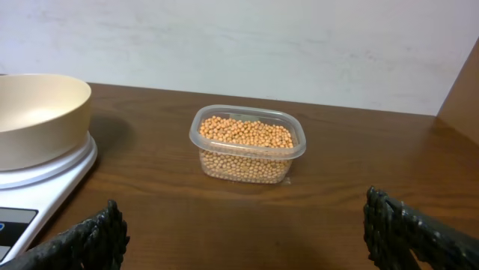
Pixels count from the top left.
Fingertips to the white scale at column 37, row 187: how far (cm)?
Answer:
29.2
